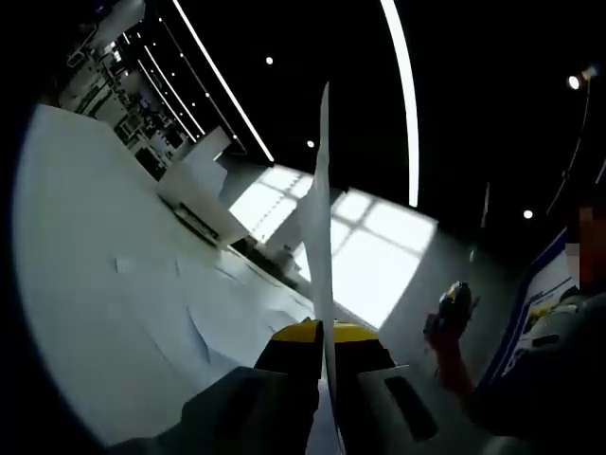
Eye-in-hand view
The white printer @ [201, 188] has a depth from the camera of 0.61 meters.
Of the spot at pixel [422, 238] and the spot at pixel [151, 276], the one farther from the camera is the spot at pixel [422, 238].
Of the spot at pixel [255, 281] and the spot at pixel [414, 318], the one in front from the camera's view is the spot at pixel [255, 281].
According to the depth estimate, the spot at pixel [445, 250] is 2.42 meters from the camera.
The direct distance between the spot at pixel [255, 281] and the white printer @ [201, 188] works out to 0.41 meters.
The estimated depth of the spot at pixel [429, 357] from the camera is 1.73 meters.
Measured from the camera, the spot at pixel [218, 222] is 0.76 meters away.
